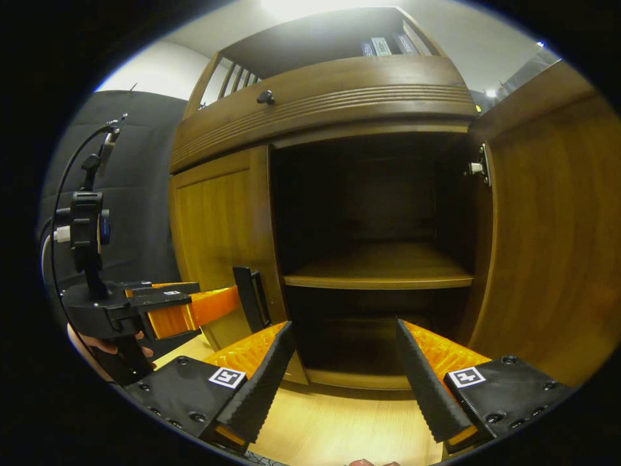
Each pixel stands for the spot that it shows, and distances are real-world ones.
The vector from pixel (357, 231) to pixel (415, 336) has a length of 44 cm.
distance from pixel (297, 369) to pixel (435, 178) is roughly 57 cm
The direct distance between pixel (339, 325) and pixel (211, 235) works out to 45 cm.
